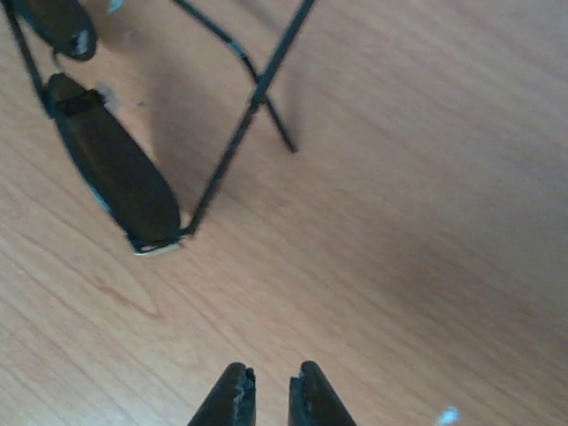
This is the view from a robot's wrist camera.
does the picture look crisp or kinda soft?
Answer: kinda soft and grainy
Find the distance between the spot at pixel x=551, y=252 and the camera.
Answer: 0.153 m
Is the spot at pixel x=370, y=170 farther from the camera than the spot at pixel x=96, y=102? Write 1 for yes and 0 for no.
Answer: 1
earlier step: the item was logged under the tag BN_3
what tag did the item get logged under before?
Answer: BN_3
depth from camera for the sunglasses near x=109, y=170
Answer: 0.137 m
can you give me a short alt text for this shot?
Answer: a pair of dark glasses rests on a wood-grain surface near a robot gripper.
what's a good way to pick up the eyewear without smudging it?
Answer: grip the frame, not the lenses
